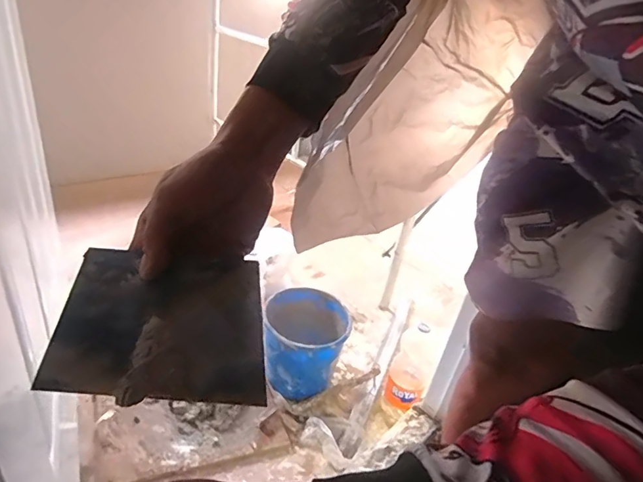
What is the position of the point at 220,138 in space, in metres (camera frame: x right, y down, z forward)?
(-0.075, -0.076, 0.329)

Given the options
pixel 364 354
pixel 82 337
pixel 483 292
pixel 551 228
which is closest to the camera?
pixel 82 337

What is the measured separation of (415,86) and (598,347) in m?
0.384

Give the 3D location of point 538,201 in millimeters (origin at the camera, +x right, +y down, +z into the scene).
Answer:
(211, -38, 466)

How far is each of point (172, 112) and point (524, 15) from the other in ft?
7.289

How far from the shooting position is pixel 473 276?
551 millimetres

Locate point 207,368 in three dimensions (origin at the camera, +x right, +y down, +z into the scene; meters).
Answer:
(-0.074, 0.083, 0.289)

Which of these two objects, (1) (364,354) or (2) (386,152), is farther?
(1) (364,354)

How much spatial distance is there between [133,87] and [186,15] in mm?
489

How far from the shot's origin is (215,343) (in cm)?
29.7

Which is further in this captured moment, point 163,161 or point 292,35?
point 163,161

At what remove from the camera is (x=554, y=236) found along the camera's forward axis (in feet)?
1.506

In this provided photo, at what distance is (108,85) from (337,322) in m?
1.651

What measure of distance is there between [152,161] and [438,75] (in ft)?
7.163

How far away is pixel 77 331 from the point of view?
288 mm

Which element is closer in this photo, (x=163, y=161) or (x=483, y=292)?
(x=483, y=292)

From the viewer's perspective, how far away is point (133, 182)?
2.339 meters

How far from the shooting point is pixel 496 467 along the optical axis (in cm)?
18.7

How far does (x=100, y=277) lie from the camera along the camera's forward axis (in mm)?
302

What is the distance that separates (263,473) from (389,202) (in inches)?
34.44

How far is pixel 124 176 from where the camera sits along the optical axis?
2.322m

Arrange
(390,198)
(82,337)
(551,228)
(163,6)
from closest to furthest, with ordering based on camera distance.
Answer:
1. (82,337)
2. (551,228)
3. (390,198)
4. (163,6)

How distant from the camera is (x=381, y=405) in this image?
138.5 centimetres
